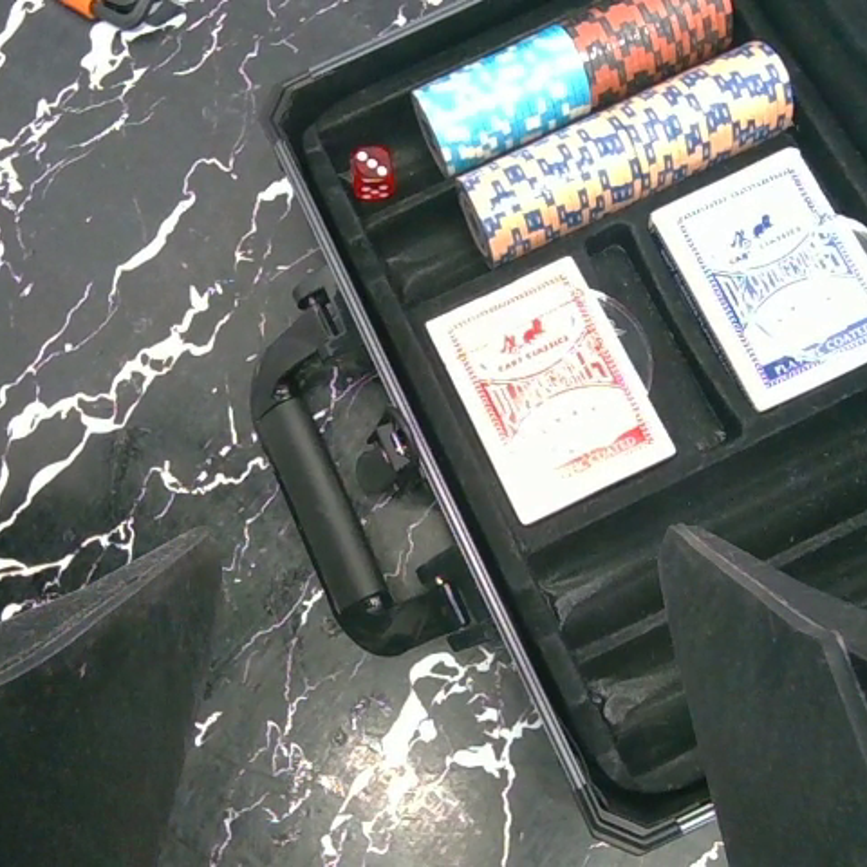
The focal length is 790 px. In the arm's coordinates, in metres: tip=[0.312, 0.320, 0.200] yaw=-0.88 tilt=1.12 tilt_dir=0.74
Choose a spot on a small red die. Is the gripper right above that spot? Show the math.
Small red die: pixel (369, 161)
Going straight down, the gripper lands at: (480, 583)
Offset right in the image: about -0.045 m
Offset up in the image: about 0.180 m
Image right, in the arm's axes = (cos(yaw), sin(yaw)) = (cos(-0.88), sin(-0.88)) = (0.637, -0.771)
Image up, in the arm's axes = (-sin(yaw), cos(yaw)) = (0.771, 0.637)
Move = offset right * image right + offset up * image up = -0.045 * (0.637, -0.771) + 0.180 * (0.771, 0.637) = (0.110, 0.149) m
Goal = tip + move = (0.312, 0.320) + (0.110, 0.149) = (0.422, 0.469) m
Length of the move = sqrt(0.110^2 + 0.149^2) = 0.185 m
Lined up (within 0.02 m)? 0.185 >= 0.02, so no
